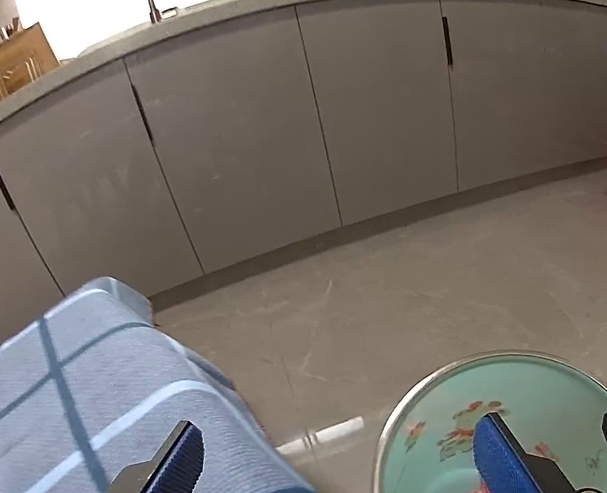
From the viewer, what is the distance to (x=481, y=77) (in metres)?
1.074

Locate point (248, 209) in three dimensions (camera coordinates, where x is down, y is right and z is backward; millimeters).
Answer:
(-103, -151, -1105)

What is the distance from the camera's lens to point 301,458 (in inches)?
27.10

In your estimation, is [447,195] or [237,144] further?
[447,195]

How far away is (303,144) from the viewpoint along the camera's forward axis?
1057 mm

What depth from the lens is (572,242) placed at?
103.7 centimetres

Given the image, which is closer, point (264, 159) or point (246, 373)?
point (246, 373)

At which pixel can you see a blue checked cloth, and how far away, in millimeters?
(89, 409), 231 millimeters

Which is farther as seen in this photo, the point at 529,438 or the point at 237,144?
the point at 237,144

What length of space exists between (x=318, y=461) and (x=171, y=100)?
0.867m

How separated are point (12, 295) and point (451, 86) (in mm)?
1427

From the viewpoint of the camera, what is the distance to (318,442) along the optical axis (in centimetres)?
70.9

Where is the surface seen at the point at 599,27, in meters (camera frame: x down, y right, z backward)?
(-0.884, 1.045, -1.046)

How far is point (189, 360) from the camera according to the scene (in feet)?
0.934

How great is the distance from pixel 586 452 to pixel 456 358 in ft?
1.800

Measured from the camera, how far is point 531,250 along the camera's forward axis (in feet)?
3.446

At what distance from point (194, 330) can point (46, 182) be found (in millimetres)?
584

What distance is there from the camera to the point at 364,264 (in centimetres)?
115.7
